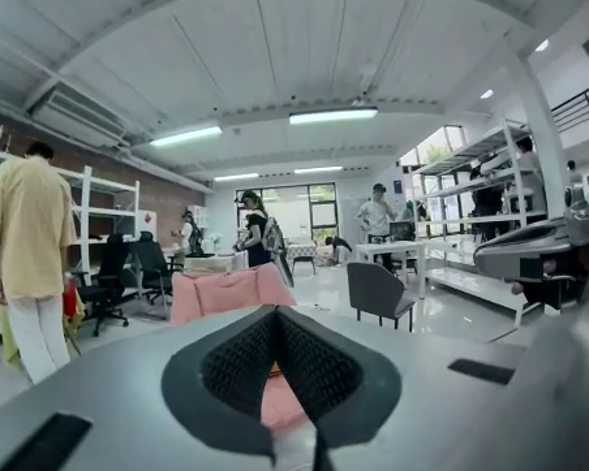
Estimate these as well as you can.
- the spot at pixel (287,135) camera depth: 3.54 m.
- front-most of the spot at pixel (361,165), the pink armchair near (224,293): The pink armchair near (224,293).
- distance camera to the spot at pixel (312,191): 5.19 m.
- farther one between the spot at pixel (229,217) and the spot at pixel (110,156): The spot at pixel (229,217).
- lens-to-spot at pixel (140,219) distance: 2.73 m.
